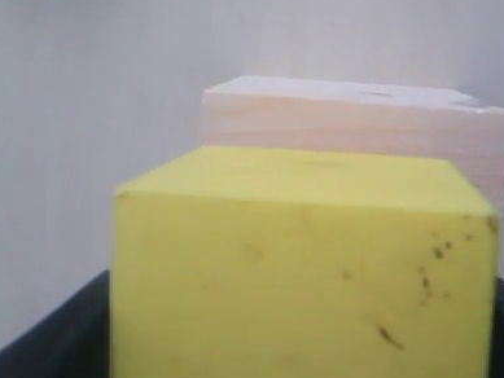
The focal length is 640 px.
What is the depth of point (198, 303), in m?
0.096
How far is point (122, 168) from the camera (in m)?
0.246
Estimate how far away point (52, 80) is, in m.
0.242
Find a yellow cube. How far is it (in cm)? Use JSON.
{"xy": [301, 294], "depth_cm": 9.5}
